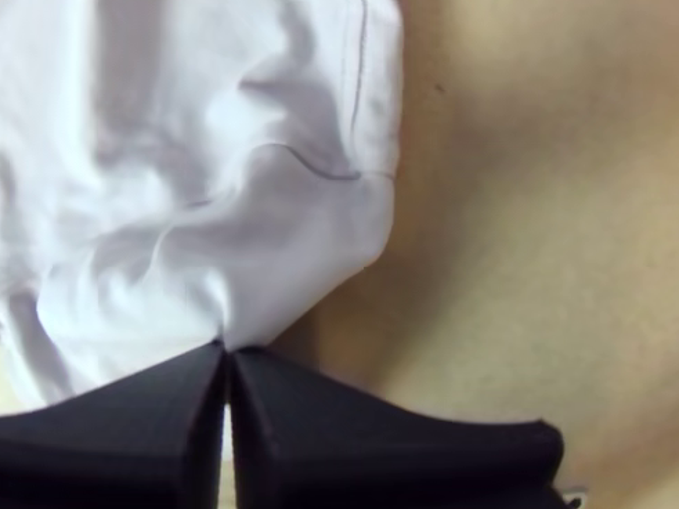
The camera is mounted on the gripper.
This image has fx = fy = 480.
Along the viewing direction, how far away is the spot at (340, 143)? Round it. Don't use digits. Fifteen centimetres.
How far back from the lens is the spot at (26, 336)? Round it. Don't use digits. Eighteen centimetres.
depth of the spot at (353, 150)
Round it. Don't use digits. Fifteen centimetres.
Camera-to-spot at (581, 58) range? Round it. Don't use digits. Fourteen centimetres.
Need depth of the spot at (111, 191) from the camera. Round it. Don't use digits. Sixteen centimetres.
distance the spot at (26, 336) and the spot at (322, 127)
Round it. Don't use digits. Sixteen centimetres.
Tell me the distance from the camera to the spot at (105, 199). Round it. Don't use digits. Sixteen centimetres.
If I'm looking through this camera, how far away is the spot at (322, 127)? Round it. Don't use digits. Fifteen centimetres.
